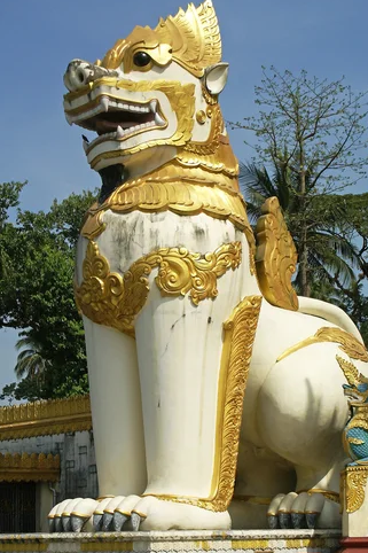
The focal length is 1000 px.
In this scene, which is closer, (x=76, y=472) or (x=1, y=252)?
(x=76, y=472)

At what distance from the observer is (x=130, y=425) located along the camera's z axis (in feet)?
28.9

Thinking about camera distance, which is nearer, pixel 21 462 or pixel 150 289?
pixel 150 289

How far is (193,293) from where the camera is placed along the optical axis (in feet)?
28.9

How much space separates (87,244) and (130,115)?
4.18ft

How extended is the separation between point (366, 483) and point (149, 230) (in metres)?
3.05

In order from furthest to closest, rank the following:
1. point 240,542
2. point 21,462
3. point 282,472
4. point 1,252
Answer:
point 1,252 → point 21,462 → point 282,472 → point 240,542

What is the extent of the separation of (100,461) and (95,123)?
10.3ft

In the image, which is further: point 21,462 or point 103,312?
point 21,462

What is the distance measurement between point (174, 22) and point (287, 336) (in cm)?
324

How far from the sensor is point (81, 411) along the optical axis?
13.5m

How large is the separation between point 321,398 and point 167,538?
2.30 meters

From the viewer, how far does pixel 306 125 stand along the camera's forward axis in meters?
20.5

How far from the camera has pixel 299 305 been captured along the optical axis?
11050mm

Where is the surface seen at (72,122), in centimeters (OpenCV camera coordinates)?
(-105, -146, 951)

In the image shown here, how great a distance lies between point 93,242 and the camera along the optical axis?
905 centimetres

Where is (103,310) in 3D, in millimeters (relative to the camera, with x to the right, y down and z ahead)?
(-717, 303, 8935)

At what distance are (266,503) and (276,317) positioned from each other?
197 cm

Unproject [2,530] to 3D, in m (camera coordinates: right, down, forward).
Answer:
(-2.43, 3.41, 13.35)

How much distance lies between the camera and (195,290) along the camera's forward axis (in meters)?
8.80

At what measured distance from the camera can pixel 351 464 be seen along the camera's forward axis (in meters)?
9.18

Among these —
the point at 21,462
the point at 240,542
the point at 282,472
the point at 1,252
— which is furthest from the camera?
the point at 1,252

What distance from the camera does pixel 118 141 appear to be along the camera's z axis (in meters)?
9.21
